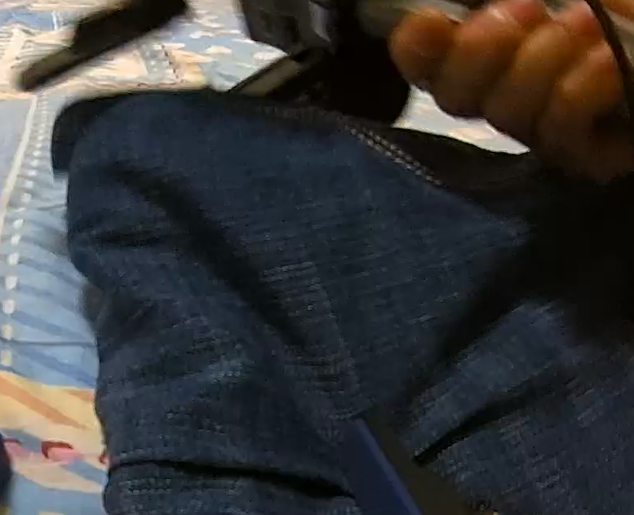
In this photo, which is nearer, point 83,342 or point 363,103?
point 83,342

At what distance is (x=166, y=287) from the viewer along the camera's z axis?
11.5 centimetres

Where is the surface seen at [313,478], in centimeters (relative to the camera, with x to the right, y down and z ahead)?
(0.1, 4.6, 9.9)

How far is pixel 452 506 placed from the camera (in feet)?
0.261

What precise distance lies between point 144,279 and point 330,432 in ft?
0.190

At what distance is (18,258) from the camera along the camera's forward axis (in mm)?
142

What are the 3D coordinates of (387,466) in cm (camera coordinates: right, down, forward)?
(1.6, 4.0, 9.1)

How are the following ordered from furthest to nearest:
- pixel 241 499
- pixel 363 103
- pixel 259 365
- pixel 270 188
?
pixel 363 103 > pixel 270 188 > pixel 259 365 > pixel 241 499

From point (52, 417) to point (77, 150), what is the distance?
0.083 m

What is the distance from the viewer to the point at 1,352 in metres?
0.111

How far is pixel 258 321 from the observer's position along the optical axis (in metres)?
0.119

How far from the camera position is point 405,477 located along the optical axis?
8.8 centimetres

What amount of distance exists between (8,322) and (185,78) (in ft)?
0.981

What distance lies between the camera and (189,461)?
3.56 inches

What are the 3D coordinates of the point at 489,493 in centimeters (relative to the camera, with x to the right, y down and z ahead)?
(4.5, 5.4, 10.7)

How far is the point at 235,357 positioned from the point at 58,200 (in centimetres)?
11.7

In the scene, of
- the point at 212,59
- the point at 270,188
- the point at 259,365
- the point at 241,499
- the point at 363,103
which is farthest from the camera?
the point at 212,59

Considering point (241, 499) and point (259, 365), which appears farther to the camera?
point (259, 365)

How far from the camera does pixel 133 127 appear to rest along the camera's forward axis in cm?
13.7

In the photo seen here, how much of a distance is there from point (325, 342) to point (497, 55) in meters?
0.081

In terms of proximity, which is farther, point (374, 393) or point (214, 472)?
point (374, 393)

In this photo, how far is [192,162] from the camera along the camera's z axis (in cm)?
13.2

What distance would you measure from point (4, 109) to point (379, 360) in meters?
0.273
